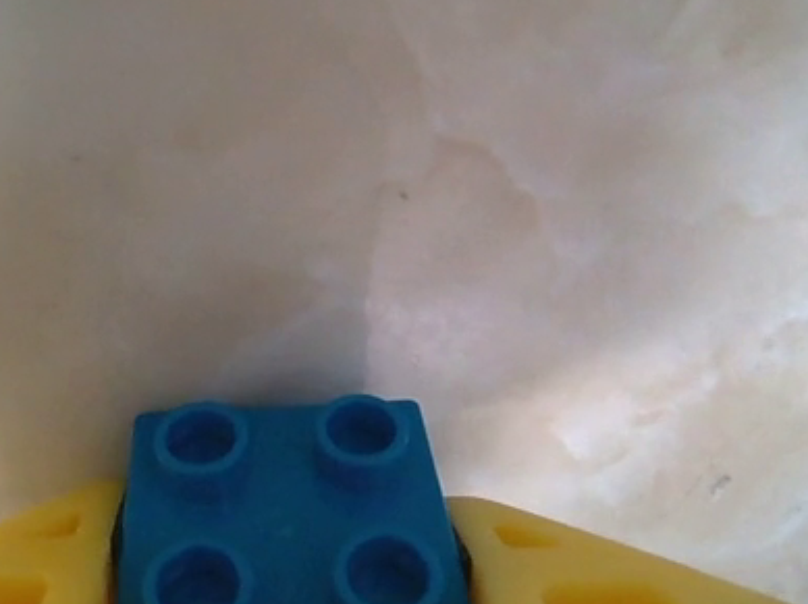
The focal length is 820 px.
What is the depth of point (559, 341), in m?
0.104
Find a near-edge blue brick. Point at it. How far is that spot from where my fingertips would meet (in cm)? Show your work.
Where the fingertips would meet: pixel (294, 533), depth ≈ 9.4 cm
Near-edge blue brick: pixel (289, 575), depth ≈ 7.2 cm
Forward = object depth - fingertip depth = 7.2 - 9.4 = -2.2 cm
Right of the fingertips ≈ -0.1 cm
Down from the fingertips ≈ -0.4 cm
Straight-line distance = √(forward² + right² + down²) = √((-2.2)² + (-0.1)² + (-0.4)²) = 2.2 cm
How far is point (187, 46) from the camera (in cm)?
6.7
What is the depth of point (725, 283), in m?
0.107
